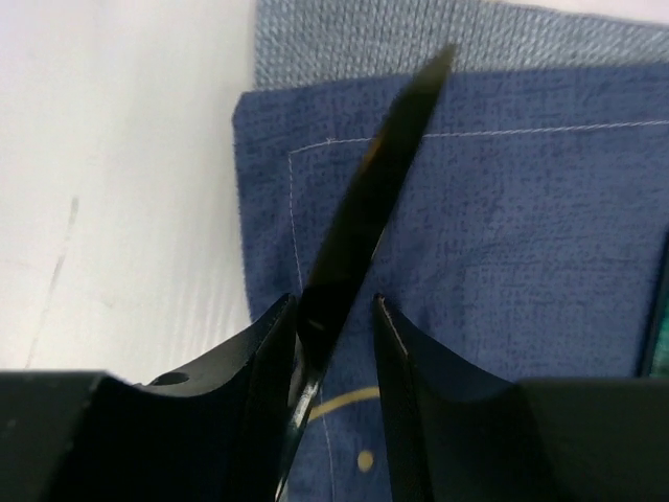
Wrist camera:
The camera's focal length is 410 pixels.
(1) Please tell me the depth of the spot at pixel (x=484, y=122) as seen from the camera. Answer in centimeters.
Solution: 14.0 cm
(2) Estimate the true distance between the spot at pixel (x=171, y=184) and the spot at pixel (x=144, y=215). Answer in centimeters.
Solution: 1.7 cm
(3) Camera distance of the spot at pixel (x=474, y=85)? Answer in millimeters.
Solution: 139 mm
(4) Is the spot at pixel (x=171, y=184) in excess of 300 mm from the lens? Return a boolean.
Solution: false
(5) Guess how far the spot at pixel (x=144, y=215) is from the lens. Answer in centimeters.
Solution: 15.9 cm
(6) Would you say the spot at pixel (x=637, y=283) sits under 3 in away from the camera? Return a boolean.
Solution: false
